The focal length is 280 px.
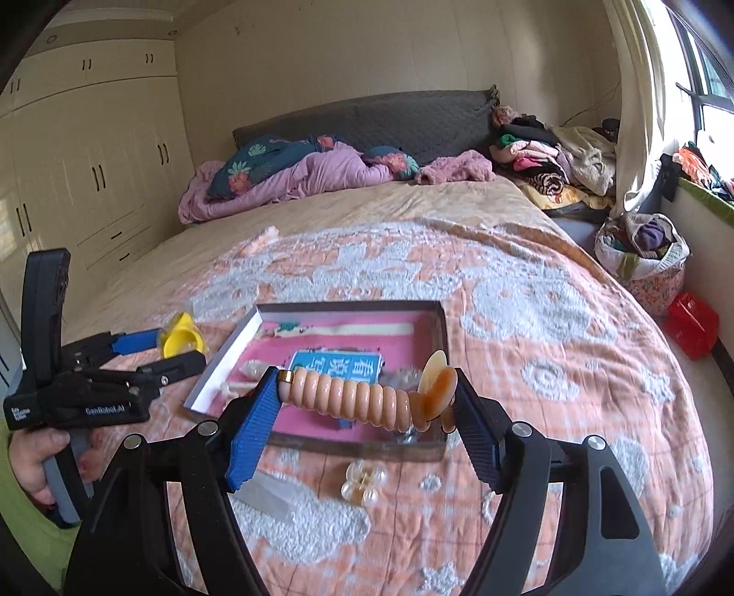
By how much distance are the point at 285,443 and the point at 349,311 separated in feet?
0.74

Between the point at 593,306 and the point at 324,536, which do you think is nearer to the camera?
the point at 324,536

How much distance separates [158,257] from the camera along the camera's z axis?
42.10 inches

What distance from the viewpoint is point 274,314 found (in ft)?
1.50

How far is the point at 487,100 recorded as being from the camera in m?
1.49

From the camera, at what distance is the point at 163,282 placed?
30.07 inches

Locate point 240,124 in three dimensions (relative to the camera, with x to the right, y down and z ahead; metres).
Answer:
(-1.149, -1.637, 2.045)

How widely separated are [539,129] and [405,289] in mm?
1675

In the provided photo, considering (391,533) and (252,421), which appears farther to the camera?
(391,533)

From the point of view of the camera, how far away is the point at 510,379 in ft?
0.95

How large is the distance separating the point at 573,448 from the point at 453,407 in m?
0.05

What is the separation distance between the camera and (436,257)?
0.60 metres

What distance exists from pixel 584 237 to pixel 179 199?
3309 millimetres

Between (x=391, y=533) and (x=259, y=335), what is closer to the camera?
(x=391, y=533)

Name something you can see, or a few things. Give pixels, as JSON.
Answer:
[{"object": "peach beaded bracelet", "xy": [348, 401]}]

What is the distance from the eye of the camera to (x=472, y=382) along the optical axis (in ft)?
0.98

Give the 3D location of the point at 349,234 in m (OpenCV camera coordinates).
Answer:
(-0.042, -0.190, 0.786)

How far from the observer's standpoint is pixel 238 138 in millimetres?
1998
